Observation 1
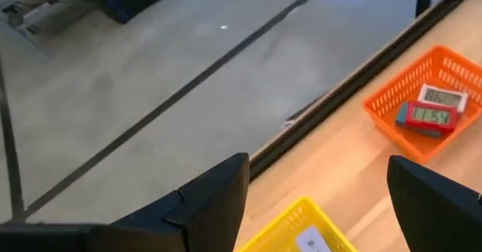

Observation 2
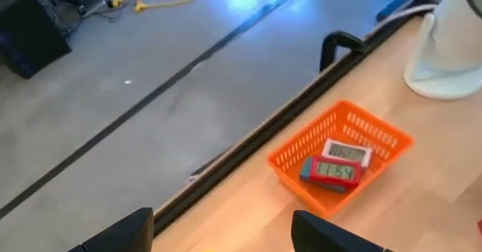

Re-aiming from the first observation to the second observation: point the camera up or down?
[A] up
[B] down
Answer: A
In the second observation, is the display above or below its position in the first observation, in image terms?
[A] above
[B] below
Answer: B
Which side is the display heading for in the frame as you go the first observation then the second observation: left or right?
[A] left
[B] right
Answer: A
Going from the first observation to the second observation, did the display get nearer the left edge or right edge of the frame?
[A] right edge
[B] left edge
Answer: B
